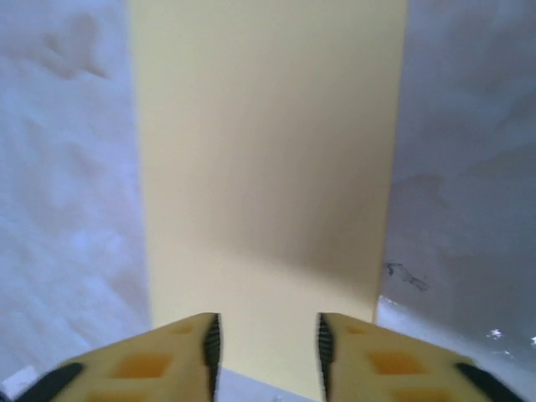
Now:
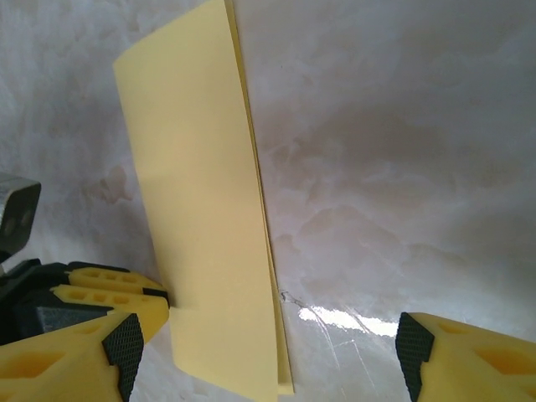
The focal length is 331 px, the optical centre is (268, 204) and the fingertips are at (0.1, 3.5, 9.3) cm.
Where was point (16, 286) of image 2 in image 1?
out of view
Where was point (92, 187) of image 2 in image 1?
[26, 45]
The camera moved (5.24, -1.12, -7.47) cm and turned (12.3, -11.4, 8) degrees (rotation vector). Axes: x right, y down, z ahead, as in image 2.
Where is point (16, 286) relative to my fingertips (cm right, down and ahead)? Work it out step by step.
Same point in image 1: out of view, so can't triangulate
Depth by eye ≈ 18.1 cm
Right of the camera ≈ -14.0 cm
Down from the camera ≈ 4.6 cm
From the fingertips = (right, down, depth) - fingertips = (-14.0, 4.6, 18.1) - (0.1, 3.5, 9.3) = (-14.1, 1.1, 8.8) cm
Would closing now pinch that exact spot? no
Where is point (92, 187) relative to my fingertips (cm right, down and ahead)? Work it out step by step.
Same point in image 1: (26, 45)
Lens distortion: small
With the camera's turn undone = (26, 45) rotated by (-12.3, 11.4, -8) degrees = (115, 162)
Shift in y = 162 - 187 = -25 px
Pixels from centre = 162 - 204 = -42 px
Depth = (focal length × move down - pixels from centre × move ahead) / shift = (331 × (-1.12) - (-42) × (-7.47)) / (-25) = (-370.72 - 313.74) / (-25) = -684.46 / (-25) = 27.4 cm
Right of the camera ≈ -14.7 cm
Down from the camera ≈ -1.5 cm
From the fingertips = (right, down, depth) - fingertips = (-14.7, -1.5, 27.4) - (0.1, 3.5, 9.3) = (-14.8, -5.0, 18.1) cm
Would closing now pinch that exact spot? no
